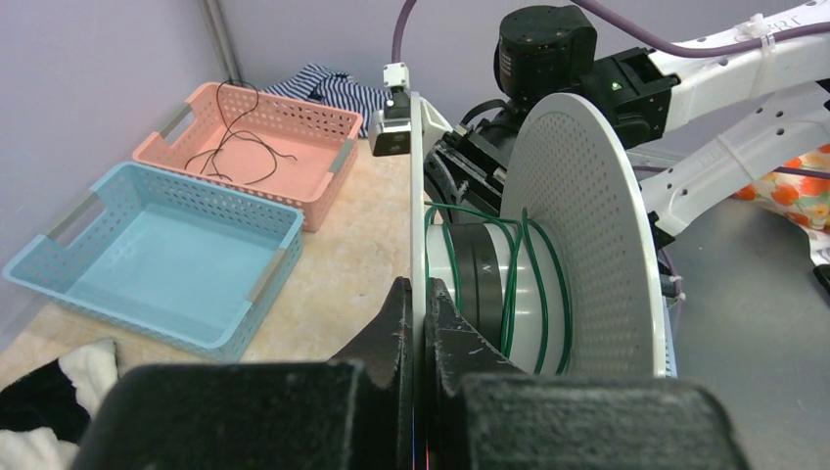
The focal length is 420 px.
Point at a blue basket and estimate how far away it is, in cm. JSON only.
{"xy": [168, 257], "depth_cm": 61.0}
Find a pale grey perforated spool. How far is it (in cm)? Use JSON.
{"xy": [572, 181], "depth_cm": 15.9}
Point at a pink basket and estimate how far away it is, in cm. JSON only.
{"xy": [309, 131], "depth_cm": 75.4}
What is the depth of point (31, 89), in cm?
52.6
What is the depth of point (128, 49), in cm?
64.6
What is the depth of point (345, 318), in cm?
57.5
